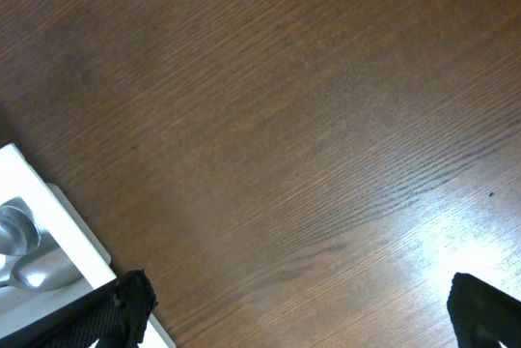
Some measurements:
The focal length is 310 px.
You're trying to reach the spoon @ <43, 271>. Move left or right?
left
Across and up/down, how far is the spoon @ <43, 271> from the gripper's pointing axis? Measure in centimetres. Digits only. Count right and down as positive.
-20.4, 10.4
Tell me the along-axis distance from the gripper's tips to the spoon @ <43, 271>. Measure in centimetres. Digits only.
12.0
